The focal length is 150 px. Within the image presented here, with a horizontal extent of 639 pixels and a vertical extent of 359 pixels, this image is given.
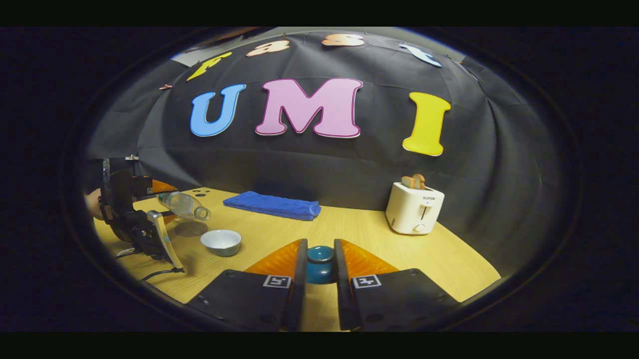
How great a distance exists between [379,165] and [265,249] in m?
0.457

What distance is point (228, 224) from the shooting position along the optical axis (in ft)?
1.174

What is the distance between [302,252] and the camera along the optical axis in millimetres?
115

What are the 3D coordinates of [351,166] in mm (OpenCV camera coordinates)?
(111, -97, 514)

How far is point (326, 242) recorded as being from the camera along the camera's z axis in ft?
1.099

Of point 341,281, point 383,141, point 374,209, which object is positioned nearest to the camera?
point 341,281

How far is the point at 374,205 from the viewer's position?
563 millimetres

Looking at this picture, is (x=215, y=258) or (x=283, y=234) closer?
(x=215, y=258)

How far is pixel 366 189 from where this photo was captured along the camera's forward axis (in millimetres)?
540

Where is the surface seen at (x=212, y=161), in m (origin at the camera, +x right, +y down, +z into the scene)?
(-0.536, -0.168, 0.591)

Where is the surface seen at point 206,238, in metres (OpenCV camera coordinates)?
(-0.233, 0.109, 0.225)

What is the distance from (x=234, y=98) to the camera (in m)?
0.438

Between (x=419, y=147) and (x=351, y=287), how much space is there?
57.0 centimetres

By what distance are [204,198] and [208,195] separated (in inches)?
1.84

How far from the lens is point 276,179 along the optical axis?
0.577 metres

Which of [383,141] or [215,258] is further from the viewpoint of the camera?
[383,141]

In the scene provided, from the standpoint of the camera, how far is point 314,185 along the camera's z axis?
1.852ft

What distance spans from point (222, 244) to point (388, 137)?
59.0 centimetres

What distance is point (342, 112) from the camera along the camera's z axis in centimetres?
43.4

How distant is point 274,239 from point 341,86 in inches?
22.77

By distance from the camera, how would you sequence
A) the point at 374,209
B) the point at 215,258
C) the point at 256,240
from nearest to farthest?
the point at 215,258
the point at 256,240
the point at 374,209

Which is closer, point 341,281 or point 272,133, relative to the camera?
point 341,281
